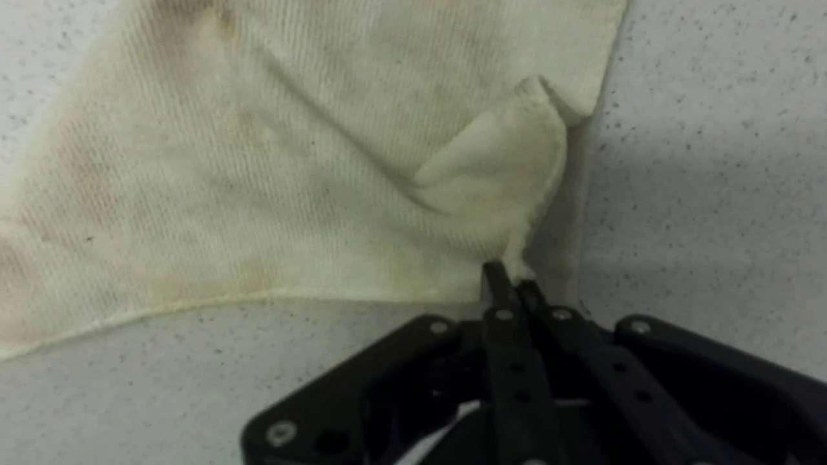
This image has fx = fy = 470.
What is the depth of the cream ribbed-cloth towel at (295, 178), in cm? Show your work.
Actual size ~ 20.0 cm
Endpoints: (15, 178), (561, 178)
Size in pixels = 561 - 15 = 546 px
Depth = focal length * actual size / size in pixels = 470 * 20.0 / 546 = 17.2 cm
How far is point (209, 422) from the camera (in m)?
0.244
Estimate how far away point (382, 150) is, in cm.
18.5
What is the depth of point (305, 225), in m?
0.192
